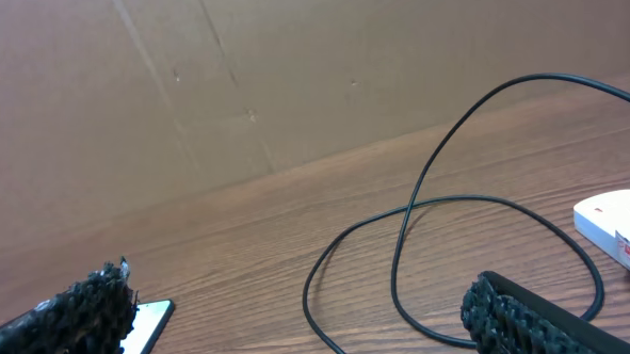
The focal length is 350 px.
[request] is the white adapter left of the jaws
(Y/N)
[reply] N
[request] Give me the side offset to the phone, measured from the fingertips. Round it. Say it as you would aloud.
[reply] left eighteen centimetres
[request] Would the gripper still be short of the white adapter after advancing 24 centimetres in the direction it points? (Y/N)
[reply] N
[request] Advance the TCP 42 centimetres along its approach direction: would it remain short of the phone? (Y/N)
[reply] N
